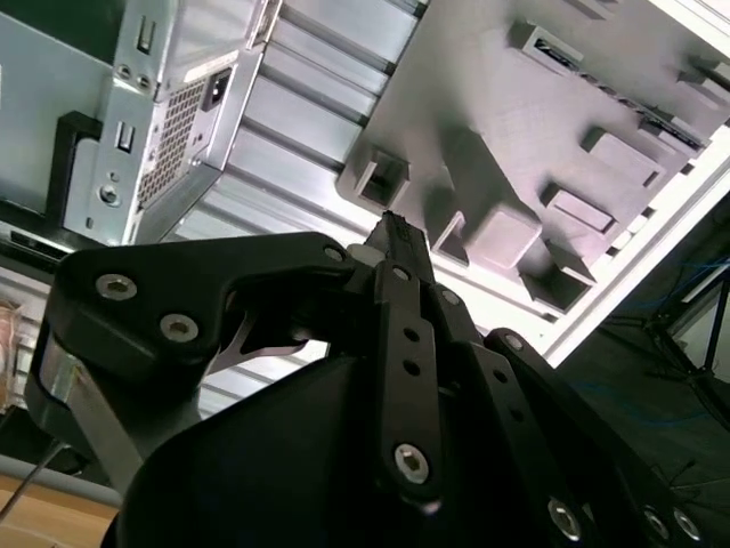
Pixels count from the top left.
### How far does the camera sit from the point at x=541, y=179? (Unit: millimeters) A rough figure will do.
336 mm

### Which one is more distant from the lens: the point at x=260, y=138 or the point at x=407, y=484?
the point at x=260, y=138

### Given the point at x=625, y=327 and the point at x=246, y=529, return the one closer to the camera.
the point at x=246, y=529

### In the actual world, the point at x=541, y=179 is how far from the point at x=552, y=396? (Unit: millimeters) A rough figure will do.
264 mm

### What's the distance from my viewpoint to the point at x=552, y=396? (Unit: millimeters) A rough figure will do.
107 mm

